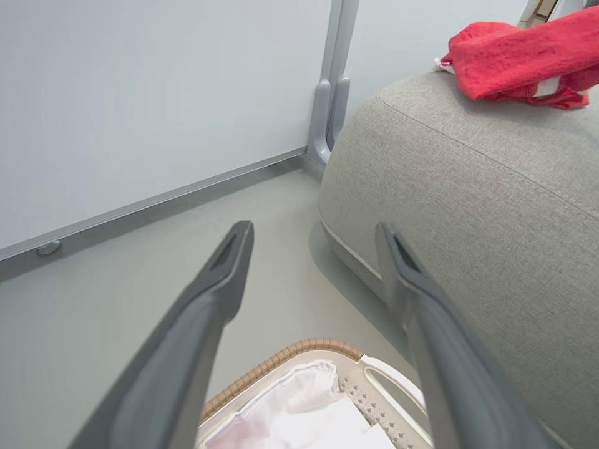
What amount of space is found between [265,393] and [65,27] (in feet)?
1.54

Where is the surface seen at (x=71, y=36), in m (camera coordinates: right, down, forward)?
(-0.270, -0.223, 0.344)

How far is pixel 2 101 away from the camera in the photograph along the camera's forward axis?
1.112ft

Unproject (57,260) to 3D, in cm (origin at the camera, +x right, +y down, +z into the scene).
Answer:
(-41.9, 6.3, 52.3)

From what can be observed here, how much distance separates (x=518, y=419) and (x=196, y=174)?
60.6cm

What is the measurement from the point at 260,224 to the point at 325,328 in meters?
0.25

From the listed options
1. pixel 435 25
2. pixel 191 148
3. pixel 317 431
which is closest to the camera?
pixel 317 431

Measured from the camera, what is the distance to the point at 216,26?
44.5cm

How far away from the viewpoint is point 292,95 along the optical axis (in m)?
0.62

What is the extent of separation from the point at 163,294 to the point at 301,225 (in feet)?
0.97

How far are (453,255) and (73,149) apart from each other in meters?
0.52

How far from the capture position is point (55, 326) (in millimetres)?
446

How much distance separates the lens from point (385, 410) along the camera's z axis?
1.057ft

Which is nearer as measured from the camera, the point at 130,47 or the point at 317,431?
the point at 317,431

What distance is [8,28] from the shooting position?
303 millimetres

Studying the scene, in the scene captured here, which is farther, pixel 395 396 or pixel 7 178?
pixel 7 178

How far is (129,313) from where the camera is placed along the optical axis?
476mm

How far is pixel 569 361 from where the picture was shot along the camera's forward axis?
0.28 meters

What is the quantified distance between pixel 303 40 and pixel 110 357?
0.62 m

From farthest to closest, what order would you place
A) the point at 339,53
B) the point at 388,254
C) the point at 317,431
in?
the point at 339,53 > the point at 317,431 > the point at 388,254

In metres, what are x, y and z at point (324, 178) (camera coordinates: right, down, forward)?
(0.041, -0.075, 0.484)

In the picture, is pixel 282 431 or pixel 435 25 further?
pixel 435 25

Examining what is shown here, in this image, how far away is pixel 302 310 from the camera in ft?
1.70
